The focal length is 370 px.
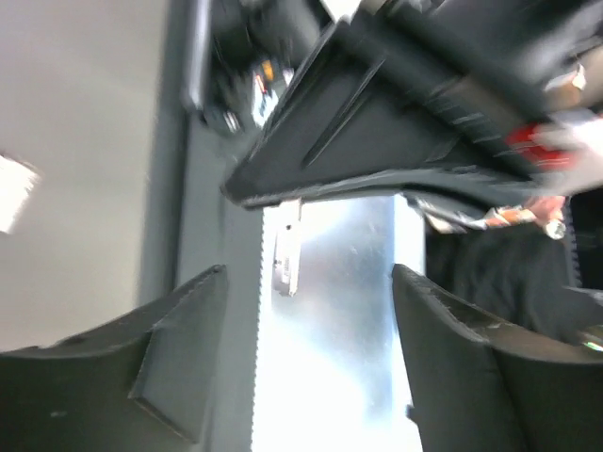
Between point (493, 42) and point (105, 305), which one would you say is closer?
point (493, 42)

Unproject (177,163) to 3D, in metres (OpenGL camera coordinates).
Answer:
(-0.138, 0.068, -0.394)

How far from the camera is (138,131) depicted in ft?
1.18

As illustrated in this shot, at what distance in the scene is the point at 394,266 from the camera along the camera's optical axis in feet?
2.34

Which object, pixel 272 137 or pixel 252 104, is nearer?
pixel 272 137

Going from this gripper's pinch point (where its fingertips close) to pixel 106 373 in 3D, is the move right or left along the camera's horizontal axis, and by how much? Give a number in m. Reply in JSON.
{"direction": "left", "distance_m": 0.036}

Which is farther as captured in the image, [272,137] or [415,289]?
[272,137]

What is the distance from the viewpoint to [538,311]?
0.84 meters

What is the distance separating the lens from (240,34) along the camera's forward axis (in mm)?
387

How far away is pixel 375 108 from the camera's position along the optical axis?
145mm

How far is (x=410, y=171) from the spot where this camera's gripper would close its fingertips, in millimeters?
56

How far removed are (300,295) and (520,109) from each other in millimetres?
426

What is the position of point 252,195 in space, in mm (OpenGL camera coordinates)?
(-23, 13, -154)

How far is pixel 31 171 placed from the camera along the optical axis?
0.29 m

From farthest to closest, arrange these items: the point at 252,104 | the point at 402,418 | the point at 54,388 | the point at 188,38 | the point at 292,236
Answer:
the point at 402,418 → the point at 252,104 → the point at 188,38 → the point at 292,236 → the point at 54,388

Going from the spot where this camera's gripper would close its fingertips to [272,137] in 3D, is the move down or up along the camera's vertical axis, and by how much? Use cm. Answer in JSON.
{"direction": "up", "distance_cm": 5.6}

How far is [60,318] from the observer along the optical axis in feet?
0.98

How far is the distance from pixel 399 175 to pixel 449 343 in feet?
0.24

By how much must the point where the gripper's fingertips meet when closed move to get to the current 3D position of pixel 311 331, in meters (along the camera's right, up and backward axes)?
(0.006, -0.134, -0.384)

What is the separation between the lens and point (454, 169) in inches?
5.25

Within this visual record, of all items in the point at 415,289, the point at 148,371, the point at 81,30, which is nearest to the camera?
the point at 148,371

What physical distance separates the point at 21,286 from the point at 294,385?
34.5 centimetres

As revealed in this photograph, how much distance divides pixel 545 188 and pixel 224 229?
345 mm

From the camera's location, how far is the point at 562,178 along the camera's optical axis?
13.1 centimetres

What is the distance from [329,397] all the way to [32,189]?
466 millimetres

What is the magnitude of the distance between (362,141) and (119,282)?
0.29 meters

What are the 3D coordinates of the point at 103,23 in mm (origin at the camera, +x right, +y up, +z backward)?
(-190, 190, -340)
